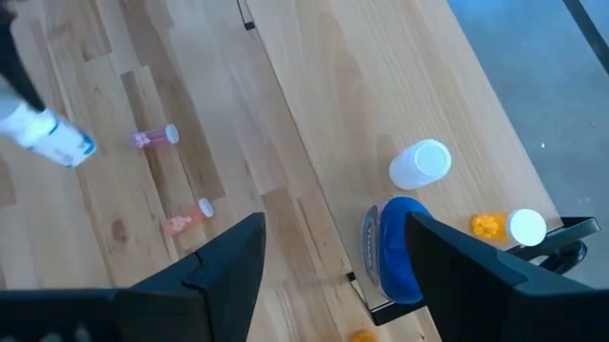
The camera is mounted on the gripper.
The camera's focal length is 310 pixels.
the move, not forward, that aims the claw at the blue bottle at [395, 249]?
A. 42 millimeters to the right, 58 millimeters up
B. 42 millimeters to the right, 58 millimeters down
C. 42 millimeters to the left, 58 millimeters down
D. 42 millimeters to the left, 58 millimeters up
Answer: B
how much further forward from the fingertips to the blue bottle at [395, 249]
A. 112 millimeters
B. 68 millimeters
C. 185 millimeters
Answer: B
